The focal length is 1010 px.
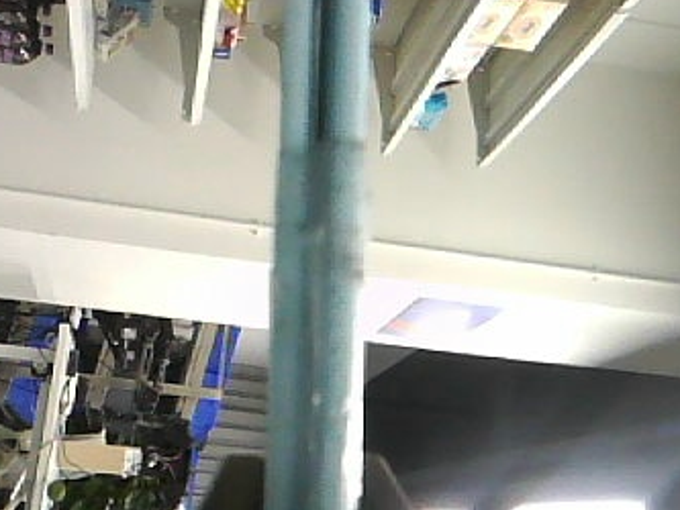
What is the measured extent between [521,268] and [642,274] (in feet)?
1.278

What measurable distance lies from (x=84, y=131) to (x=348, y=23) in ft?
9.721

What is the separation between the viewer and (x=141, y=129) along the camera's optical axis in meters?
2.983

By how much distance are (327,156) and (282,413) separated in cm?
2.5

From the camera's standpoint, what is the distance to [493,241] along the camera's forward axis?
3111 millimetres

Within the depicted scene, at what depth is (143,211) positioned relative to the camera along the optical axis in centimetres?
291.4

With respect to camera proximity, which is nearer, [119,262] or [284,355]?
[284,355]

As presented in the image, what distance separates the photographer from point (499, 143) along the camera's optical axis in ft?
9.411

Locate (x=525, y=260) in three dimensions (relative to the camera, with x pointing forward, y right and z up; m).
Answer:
(3.118, 0.568, -0.016)

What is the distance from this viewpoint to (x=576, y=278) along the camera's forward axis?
10.345 ft

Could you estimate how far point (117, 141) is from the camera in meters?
2.957

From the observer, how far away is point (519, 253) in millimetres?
3120

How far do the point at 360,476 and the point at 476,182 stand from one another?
3081 mm

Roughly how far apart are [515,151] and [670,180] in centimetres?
52.8

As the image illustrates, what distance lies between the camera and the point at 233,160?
3016 mm

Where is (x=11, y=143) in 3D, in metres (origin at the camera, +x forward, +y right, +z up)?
(2.889, -0.944, 0.320)

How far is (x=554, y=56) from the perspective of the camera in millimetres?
2520

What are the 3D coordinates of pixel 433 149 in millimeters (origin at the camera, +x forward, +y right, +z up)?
(3142, 290, 325)

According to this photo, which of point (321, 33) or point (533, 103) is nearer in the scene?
point (321, 33)
